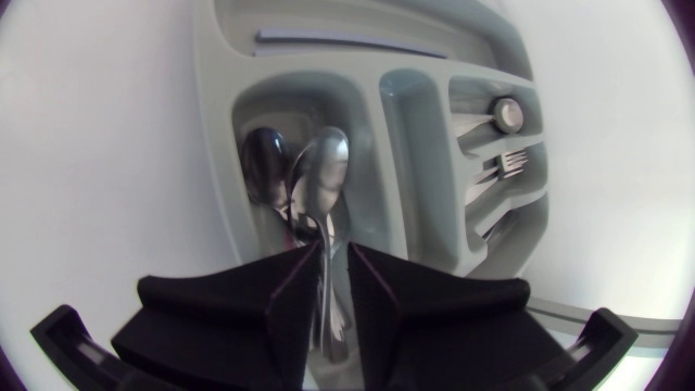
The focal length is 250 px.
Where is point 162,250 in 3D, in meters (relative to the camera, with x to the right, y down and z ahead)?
(-0.085, 0.033, 0.095)

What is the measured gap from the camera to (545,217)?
9.68 inches

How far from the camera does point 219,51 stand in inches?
3.13

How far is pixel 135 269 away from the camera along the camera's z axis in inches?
3.41

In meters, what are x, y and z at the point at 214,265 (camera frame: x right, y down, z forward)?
(-0.062, 0.042, 0.109)

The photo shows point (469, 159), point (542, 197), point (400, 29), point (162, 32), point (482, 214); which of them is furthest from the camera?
point (542, 197)

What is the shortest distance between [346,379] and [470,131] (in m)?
0.231

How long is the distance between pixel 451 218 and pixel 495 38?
0.892ft

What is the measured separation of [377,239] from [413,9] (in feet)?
0.637

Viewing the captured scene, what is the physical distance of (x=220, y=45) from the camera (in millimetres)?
79

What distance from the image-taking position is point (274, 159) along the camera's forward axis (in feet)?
0.333

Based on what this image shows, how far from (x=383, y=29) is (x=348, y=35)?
40 mm

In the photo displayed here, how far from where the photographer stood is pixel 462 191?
0.135m

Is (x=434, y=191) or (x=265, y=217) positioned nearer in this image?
(x=265, y=217)

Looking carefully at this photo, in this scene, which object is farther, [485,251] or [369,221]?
[485,251]

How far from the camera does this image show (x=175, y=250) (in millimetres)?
99

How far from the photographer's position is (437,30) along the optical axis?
0.197 m

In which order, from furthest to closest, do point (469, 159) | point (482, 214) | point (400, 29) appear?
point (482, 214), point (400, 29), point (469, 159)

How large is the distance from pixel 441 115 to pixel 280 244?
109 mm

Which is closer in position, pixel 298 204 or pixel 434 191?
pixel 298 204

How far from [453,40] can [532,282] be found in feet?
2.234

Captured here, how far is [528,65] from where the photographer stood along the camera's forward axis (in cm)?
21.7

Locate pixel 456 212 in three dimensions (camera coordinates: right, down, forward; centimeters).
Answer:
(7.1, 1.7, 13.5)
